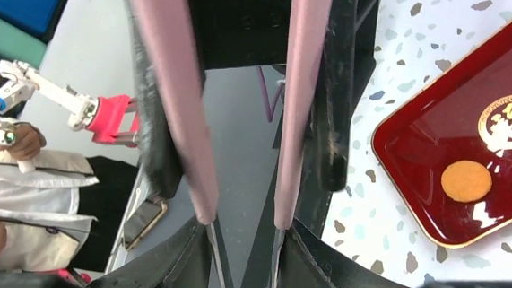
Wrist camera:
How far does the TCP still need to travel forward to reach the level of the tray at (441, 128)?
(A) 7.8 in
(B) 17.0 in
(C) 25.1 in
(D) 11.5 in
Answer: (A) 7.8 in
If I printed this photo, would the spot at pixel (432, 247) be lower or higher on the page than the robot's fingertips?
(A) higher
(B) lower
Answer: (B) lower
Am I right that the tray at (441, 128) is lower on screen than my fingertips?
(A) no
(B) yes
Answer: (A) no
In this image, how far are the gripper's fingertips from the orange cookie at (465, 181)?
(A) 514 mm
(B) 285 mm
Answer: (B) 285 mm
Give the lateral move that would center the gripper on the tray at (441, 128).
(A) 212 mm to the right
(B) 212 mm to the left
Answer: (A) 212 mm to the right
